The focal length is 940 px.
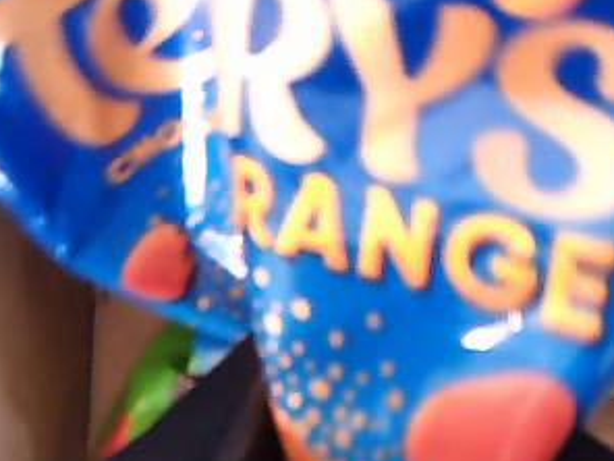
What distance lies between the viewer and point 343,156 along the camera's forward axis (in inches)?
3.19

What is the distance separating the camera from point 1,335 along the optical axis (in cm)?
15.0

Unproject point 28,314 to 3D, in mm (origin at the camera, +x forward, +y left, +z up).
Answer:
(156, 45, -13)

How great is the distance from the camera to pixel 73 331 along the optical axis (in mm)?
170

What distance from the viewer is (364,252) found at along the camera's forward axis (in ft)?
0.27

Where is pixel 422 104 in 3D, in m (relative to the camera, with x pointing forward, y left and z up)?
(0.080, -0.010, 0.011)

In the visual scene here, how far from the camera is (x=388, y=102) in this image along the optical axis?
0.08 metres

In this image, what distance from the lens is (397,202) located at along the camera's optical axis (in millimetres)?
80

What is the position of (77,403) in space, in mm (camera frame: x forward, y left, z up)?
(174, 41, -31)

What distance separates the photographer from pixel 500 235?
79 mm

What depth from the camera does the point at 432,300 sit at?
0.08 m

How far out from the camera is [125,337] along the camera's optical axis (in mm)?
166
